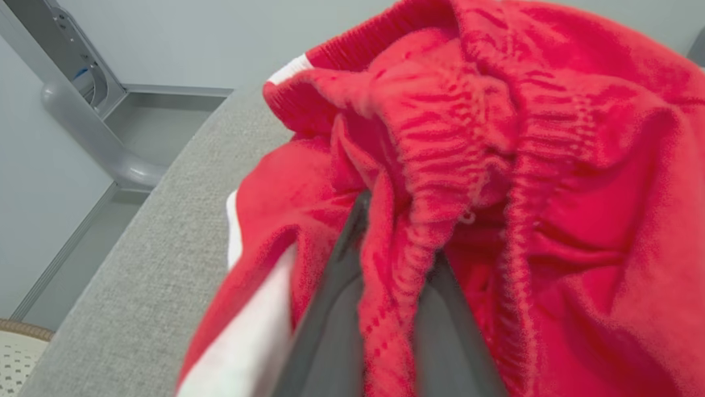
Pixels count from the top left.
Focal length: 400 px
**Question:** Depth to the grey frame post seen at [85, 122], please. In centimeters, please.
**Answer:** Somewhere near 56 cm.

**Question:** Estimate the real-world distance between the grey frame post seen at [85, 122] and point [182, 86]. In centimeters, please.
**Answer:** It comes to 25 cm.

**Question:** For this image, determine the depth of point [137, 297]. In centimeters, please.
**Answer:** The depth is 19 cm.

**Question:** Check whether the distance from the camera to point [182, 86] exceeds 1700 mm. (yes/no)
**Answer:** No

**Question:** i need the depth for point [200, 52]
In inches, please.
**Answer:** The camera is 27 in from point [200, 52].

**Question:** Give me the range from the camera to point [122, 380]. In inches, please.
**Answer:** The camera is 6 in from point [122, 380].

